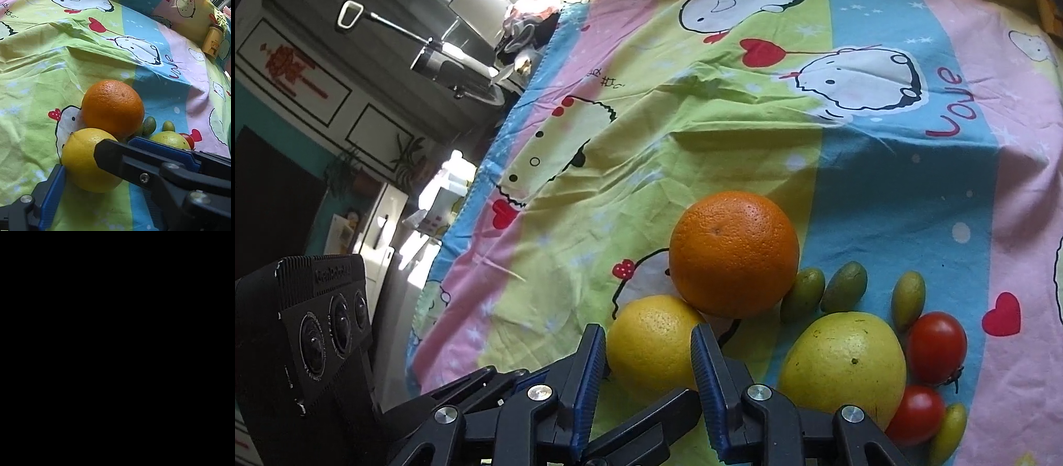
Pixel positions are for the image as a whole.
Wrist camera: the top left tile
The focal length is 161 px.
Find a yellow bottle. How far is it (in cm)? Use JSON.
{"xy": [212, 41], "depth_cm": 43.1}
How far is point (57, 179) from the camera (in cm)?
9.5
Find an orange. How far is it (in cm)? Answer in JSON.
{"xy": [112, 108], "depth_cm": 13.6}
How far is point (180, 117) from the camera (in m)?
0.24
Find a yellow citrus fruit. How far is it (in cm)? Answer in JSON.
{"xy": [84, 166], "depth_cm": 11.1}
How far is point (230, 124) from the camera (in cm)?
29.2
